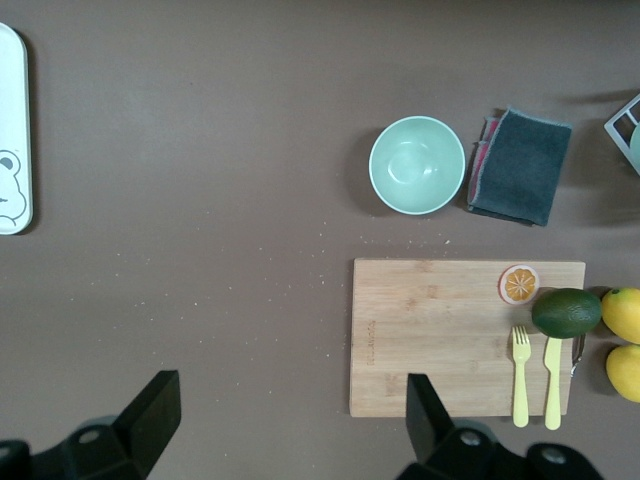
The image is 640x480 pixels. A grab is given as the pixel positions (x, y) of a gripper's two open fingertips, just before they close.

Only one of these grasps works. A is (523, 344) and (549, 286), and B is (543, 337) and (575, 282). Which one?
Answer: B

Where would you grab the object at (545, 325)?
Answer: [[552, 341], [578, 283]]

